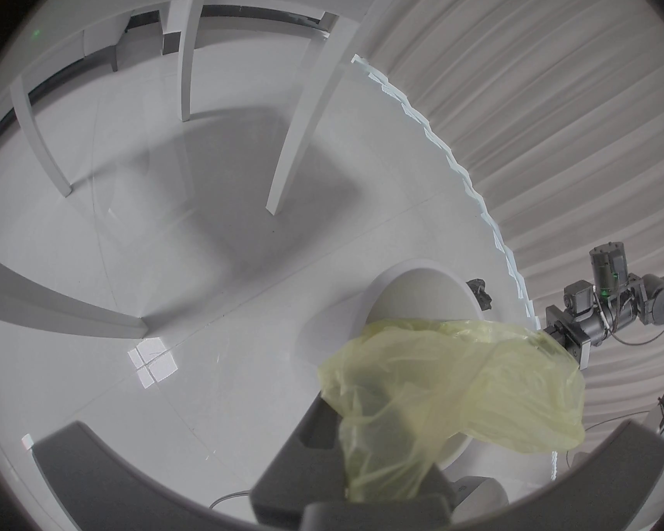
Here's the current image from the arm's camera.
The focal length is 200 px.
The distance between the camera and the point at (192, 131) comes out to 14.9 inches.
The point at (404, 156) has a depth from the camera of 29.3 inches.
In the real scene, the point at (262, 154) and the point at (507, 170) are separated by 46.6 inches, point to point.
Between the point at (479, 197) and the point at (411, 182), the lens is nearest to the point at (411, 182).
The actual distance between the point at (404, 156) and the point at (429, 113) is close to 24.5 inches.
The distance from the camera to the point at (262, 154) is 17.6 inches.
The camera sees the point at (429, 113) at a depth of 38.3 inches.
The point at (507, 170) is at a depth of 30.6 inches.
